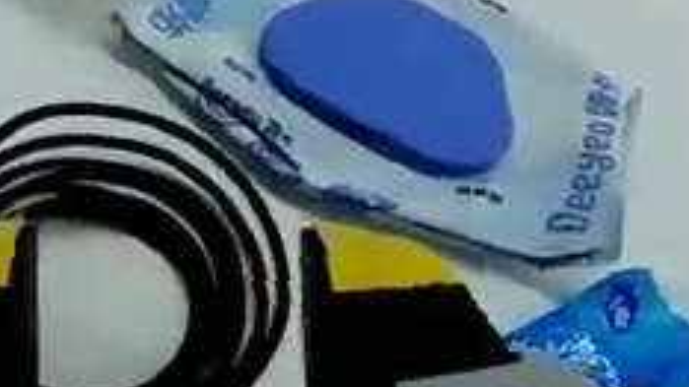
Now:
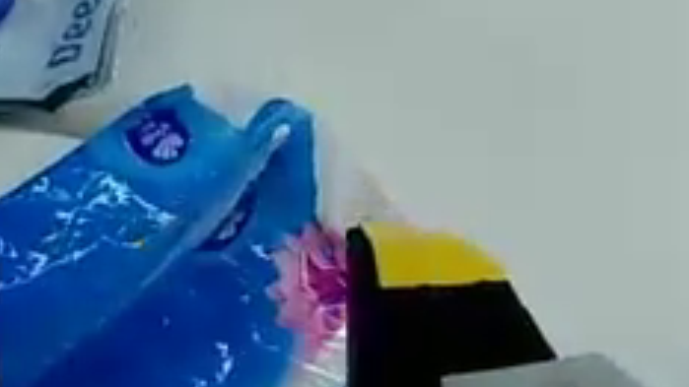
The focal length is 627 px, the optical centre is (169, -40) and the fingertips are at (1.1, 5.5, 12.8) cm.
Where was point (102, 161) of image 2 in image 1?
[581, 323]
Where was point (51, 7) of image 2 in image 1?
[549, 170]
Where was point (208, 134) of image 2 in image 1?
[650, 313]
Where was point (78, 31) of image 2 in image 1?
[581, 202]
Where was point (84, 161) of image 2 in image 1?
[566, 320]
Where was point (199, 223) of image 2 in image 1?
out of view
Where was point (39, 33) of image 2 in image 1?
[539, 194]
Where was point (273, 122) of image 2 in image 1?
out of view
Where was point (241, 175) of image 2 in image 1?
out of view
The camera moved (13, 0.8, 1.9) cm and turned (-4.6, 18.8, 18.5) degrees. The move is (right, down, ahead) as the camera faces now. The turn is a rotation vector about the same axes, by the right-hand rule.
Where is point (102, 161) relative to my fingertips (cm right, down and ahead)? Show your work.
Same point in image 1: (581, 323)
Lens distortion: too large to triangulate
Depth ~ 17.8 cm
Right of the camera ~ -2.0 cm
Down from the camera ~ 5.9 cm
Offset = (right, down, depth) - fingertips = (-2.0, 5.9, 17.8) - (1.1, 5.5, 12.8) = (-3.1, 0.4, 5.0) cm
Would closing now pinch that exact spot? no
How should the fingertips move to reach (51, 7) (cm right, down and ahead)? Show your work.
Same point in image 1: (549, 170)
Lens distortion: too large to triangulate
Depth ~ 22.3 cm
Right of the camera = (x - centre x) * depth / focal length = (51 - 169) * 22.3 / 627 = -4.2 cm
Down from the camera = (y - centre y) * depth / focal length = (7 - (-40)) * 22.3 / 627 = 1.7 cm
Offset = (right, down, depth) - fingertips = (-4.2, 1.7, 22.3) - (1.1, 5.5, 12.8) = (-5.3, -3.8, 9.5) cm
Would closing now pinch that exact spot? no
